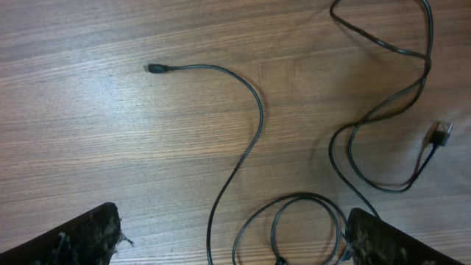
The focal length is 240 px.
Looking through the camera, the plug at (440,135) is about 280 mm away.
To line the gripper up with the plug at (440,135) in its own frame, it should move 243 mm to the right and 53 mm down.
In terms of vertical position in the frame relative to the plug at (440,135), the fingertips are further down.
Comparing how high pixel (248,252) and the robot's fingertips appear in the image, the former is lower.
